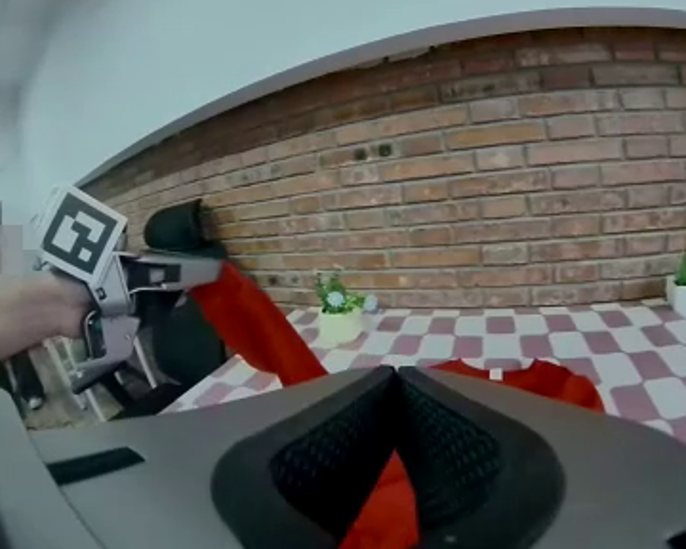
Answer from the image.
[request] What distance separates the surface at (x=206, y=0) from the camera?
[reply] The camera is 63.3 centimetres from the surface at (x=206, y=0).
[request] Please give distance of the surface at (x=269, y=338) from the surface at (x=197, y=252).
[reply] Straight line: 80.1 centimetres.
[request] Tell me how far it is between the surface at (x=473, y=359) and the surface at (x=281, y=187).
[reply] About 71.3 centimetres.
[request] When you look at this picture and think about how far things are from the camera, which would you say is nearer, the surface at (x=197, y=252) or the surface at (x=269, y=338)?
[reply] That's the surface at (x=269, y=338).
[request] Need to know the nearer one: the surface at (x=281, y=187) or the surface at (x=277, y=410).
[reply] The surface at (x=277, y=410) is closer to the camera.
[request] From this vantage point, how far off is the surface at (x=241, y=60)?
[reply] It's 64.1 centimetres away.
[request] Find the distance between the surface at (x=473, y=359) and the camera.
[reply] 53.5 centimetres, roughly.
